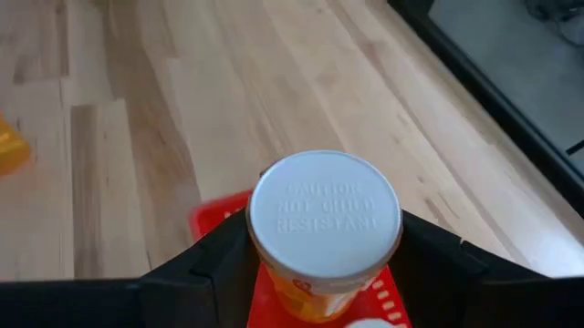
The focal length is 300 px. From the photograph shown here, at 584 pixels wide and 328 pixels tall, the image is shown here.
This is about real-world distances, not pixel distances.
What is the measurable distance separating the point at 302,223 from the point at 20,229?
224 mm

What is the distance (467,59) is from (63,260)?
43.7 centimetres

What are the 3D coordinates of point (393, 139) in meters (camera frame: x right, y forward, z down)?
(0.095, 0.292, -0.025)

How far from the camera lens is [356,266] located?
0.264ft

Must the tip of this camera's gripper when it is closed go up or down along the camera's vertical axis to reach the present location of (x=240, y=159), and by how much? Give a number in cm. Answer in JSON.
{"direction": "up", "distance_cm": 2.3}

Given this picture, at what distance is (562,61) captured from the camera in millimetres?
2043

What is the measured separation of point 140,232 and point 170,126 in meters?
0.099

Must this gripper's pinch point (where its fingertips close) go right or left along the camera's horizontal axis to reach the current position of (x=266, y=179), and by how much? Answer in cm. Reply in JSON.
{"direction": "left", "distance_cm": 2.0}

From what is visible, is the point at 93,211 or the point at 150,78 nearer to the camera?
the point at 93,211

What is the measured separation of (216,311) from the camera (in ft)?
0.204

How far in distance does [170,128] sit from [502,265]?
10.23 inches

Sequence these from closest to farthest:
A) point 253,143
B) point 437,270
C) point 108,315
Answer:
point 108,315, point 437,270, point 253,143

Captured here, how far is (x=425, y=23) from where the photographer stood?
39.4cm

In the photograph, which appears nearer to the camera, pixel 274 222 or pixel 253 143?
pixel 274 222

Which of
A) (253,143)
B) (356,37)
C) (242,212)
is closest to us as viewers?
(242,212)

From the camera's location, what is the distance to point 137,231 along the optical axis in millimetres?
211

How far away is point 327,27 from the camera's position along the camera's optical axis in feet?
1.244

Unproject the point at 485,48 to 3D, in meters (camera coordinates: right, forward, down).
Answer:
(1.286, 2.003, -0.797)

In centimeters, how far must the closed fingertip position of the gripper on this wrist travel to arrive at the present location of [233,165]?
15.8

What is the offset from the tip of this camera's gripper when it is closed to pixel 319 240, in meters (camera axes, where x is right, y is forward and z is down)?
(-0.004, -0.025, 0.003)

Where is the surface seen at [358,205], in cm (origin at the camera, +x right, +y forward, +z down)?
(1.9, 9.1, 1.2)

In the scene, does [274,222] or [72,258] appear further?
[72,258]

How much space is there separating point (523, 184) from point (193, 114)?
1.054 feet

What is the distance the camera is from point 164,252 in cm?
20.6

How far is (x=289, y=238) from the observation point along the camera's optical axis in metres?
0.084

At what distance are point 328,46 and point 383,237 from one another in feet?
1.050

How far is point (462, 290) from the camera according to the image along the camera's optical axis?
62mm
